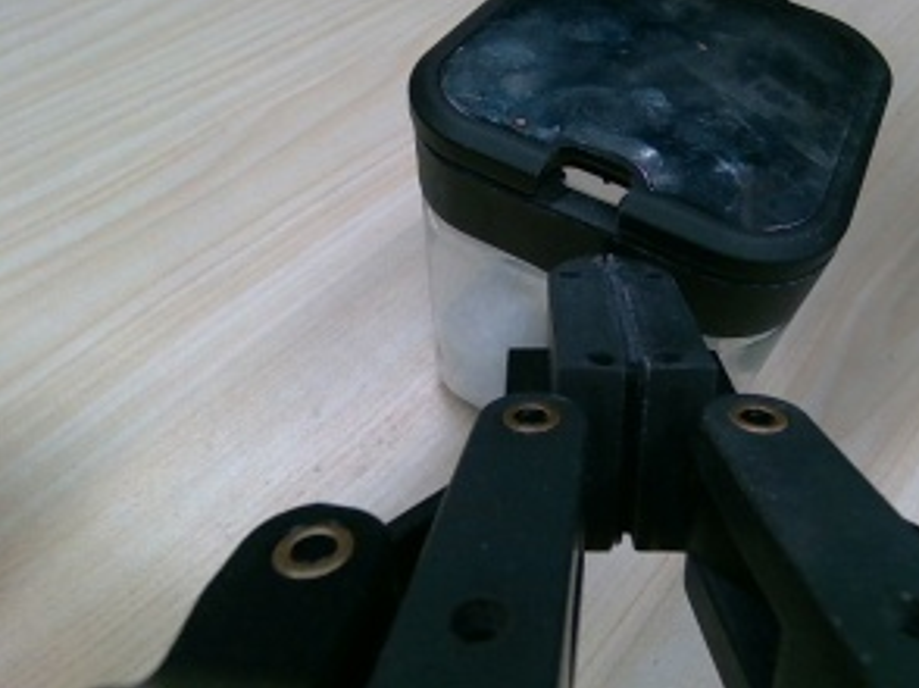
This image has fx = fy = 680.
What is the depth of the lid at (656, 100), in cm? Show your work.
Actual size ≈ 7.3 cm
Edges: (452, 35), (863, 167)
Size in the image = √((863 − 452)² + (167 − 35)²) = 432 px
Depth = focal length × actual size / size in the image = 680 × 7.3 / 432 = 11.5 cm
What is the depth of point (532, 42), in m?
0.120
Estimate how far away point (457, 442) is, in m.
0.170
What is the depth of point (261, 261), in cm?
19.6
